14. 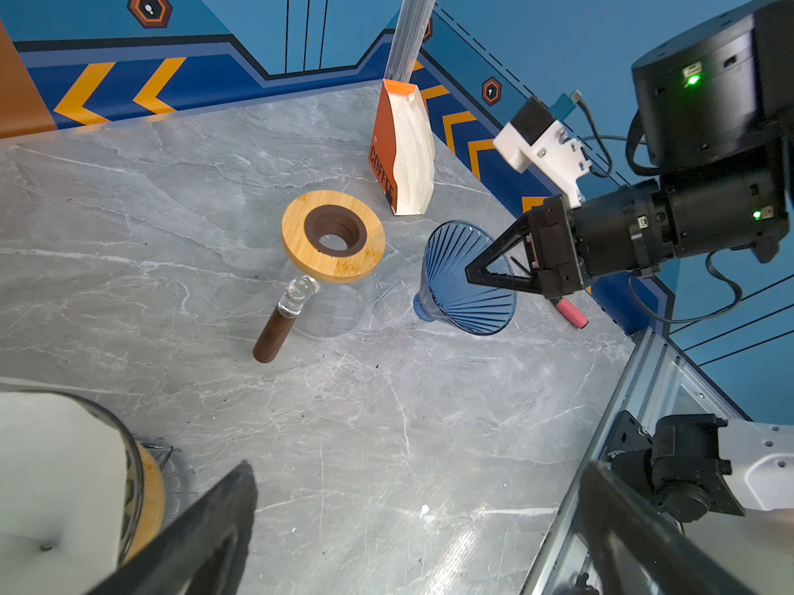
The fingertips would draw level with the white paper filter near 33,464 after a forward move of 4.5cm.
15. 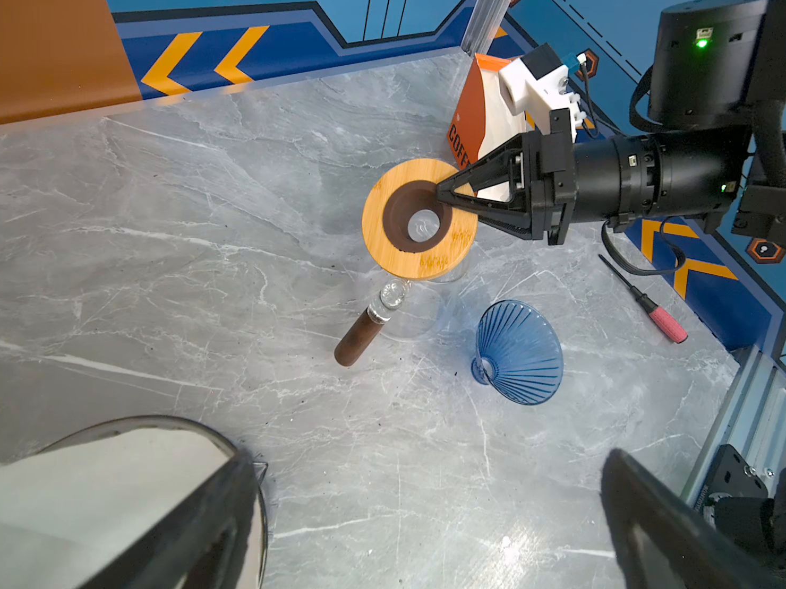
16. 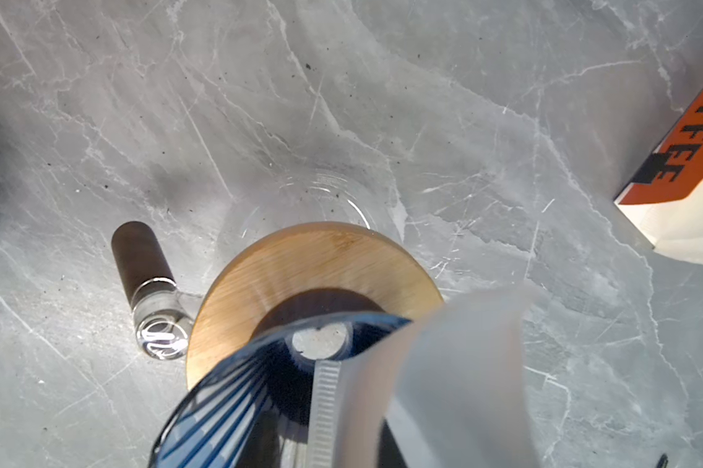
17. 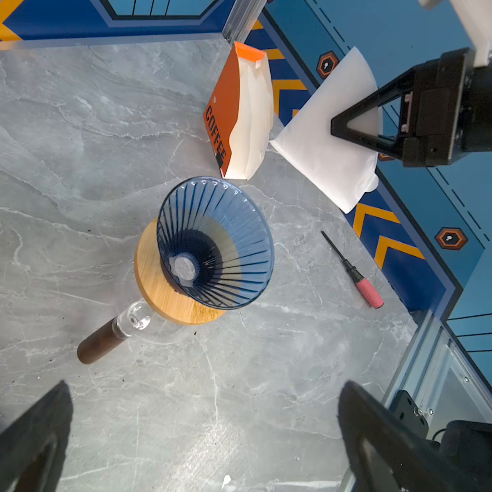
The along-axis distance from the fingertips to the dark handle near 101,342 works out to 11.7cm.
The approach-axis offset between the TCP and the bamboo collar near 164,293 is 12.3cm.
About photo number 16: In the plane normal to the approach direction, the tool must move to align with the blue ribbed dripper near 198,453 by 3.1cm to the left and 1.3cm down.
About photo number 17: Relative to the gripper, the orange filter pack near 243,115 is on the right.
